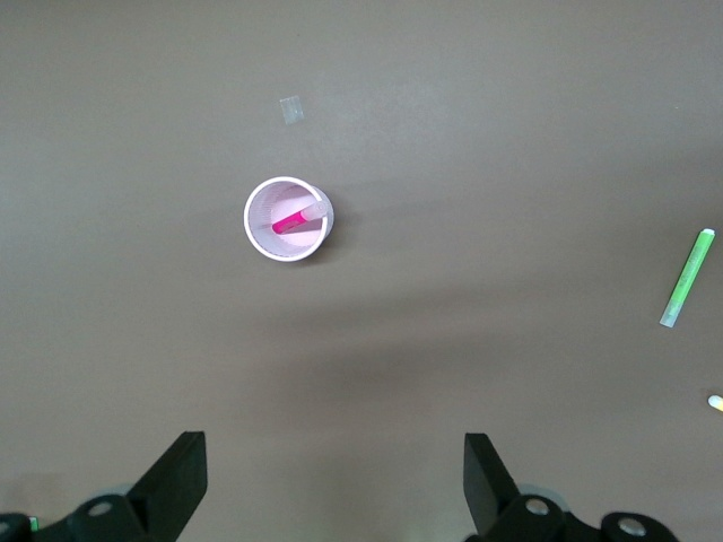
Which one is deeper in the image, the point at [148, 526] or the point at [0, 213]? Looks like the point at [0, 213].
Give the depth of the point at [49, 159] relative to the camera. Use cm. That's 56.2 cm.
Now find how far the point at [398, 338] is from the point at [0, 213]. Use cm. approx 55.5 cm
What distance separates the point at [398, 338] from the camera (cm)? 58.8 cm.
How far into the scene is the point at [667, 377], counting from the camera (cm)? The camera is 58.3 cm from the point at [667, 377].
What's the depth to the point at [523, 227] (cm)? Close to 55.5 cm.
